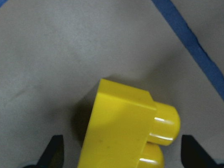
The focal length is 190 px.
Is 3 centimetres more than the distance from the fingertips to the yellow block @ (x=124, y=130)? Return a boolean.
False
